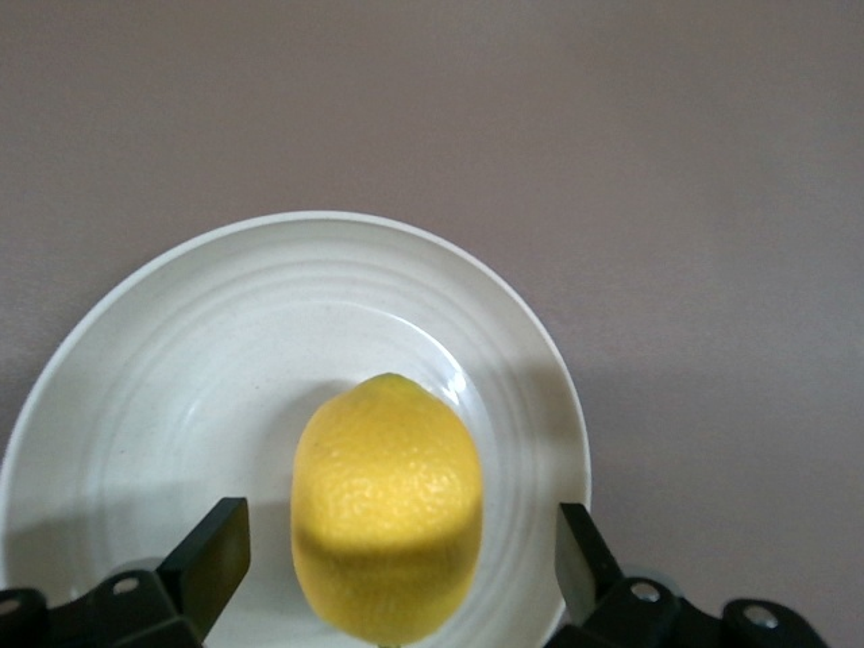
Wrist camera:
the plate at (172,405) forward separation from the jaw tips along the gripper's pointing direction (centimetres): 1.6
the lemon at (388,479) from fingertips, gripper axes (centimetres): left 0.3, up 2.4, back 2.1
jaw alignment to the plate at (172,405) (centimetres): left 8.0, up 3.5
